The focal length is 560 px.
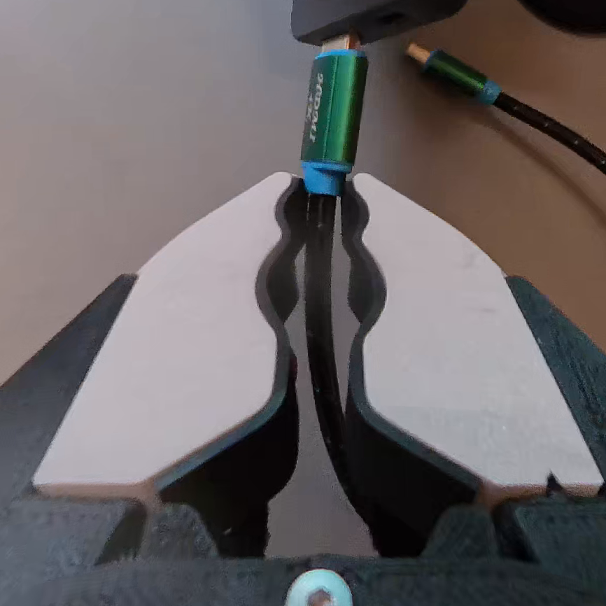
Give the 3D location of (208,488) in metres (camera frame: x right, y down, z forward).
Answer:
(-0.011, 0.021, 0.072)

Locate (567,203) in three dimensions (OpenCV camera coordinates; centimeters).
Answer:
(12.2, -4.7, 24.9)

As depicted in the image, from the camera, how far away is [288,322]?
19.3cm

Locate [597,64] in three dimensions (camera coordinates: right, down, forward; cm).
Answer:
(15.5, -12.5, 27.3)

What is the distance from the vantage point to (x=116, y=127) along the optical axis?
182 mm

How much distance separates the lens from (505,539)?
2.57 inches

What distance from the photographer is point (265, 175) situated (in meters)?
0.199

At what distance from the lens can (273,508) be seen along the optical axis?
18.4 cm

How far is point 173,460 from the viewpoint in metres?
0.070

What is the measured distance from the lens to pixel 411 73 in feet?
0.752

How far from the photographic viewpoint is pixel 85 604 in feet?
0.181

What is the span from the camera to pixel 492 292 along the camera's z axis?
0.300 feet
